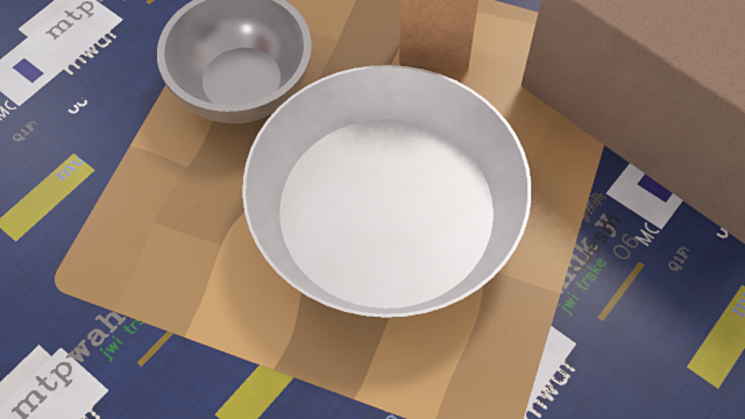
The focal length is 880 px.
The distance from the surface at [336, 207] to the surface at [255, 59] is 11 cm.
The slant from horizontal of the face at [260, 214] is 64 deg.
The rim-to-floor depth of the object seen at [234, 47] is 3 cm.
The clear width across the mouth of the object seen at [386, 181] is 15 cm.
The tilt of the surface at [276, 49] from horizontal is 40 deg.
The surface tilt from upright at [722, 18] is 90 deg.
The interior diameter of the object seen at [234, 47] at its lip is 8 cm.
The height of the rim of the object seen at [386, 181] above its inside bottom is 3 cm.
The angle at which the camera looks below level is 62 deg.
